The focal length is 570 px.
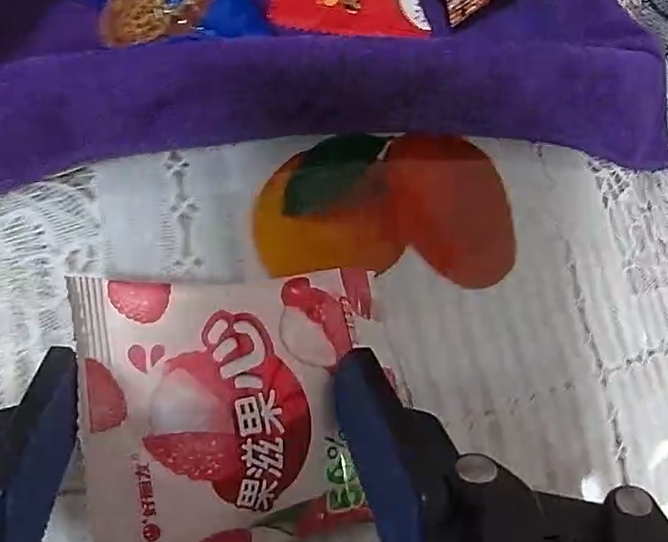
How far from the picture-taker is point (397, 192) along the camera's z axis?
16.1 centimetres

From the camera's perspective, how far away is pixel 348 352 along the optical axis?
0.123m

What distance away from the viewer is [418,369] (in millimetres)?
148

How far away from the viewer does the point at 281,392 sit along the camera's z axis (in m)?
0.123

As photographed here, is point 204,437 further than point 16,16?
No

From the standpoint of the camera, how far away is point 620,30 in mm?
190

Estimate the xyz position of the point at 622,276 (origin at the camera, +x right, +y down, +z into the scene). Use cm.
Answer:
(10.5, 0.4, 18.5)

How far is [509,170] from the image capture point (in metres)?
0.179

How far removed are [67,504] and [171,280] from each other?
59 millimetres

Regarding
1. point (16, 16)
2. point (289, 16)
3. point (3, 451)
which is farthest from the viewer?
point (289, 16)

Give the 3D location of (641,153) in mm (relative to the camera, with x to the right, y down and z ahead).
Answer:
(127, -42, 201)

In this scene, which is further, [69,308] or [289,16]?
[289,16]

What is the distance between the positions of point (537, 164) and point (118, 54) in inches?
5.48

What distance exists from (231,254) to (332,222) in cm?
2.9

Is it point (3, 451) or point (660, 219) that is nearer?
point (3, 451)

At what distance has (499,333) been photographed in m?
0.160

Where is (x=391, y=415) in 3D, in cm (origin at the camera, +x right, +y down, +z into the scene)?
(1.1, 2.6, 10.0)

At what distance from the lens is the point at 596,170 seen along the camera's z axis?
19.5 cm

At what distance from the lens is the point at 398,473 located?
0.087 metres

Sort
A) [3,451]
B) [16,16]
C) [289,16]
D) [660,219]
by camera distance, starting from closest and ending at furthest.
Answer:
[3,451] < [16,16] < [289,16] < [660,219]

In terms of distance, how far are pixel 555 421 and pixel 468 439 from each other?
3.2cm

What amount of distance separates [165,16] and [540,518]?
0.154 meters
